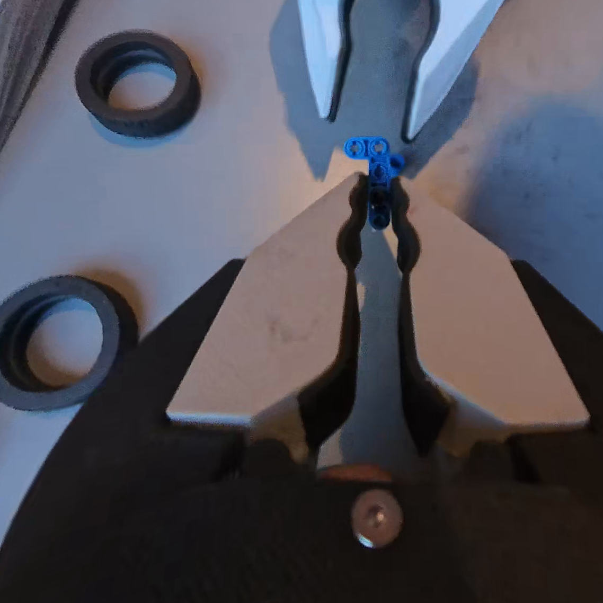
Q: How far off is point (215, 349) from whoever took this picture, in centimeters? Just the number.
A: 8.2
Q: Distance between point (286, 8) and point (205, 1) please
Give it in centimeters. Just the number.
A: 3.6
Q: Point (216, 90) and point (336, 165): distance, in centimeters? Just the number.
A: 6.1
Q: Estimate, in the real 3D scene, the distance from point (215, 349) to point (467, 204). Give it in centimeters. Just the number.
A: 13.7
Q: depth from camera for point (522, 570)
Give it in centimeters. Just the number.
A: 4.8
Q: How far does point (336, 165) lie from the point of view of this shot, in centimeters? Just the number.
A: 17.8
Q: In this picture, how far from the camera is point (286, 8), in centimeters? Just the number.
A: 18.3
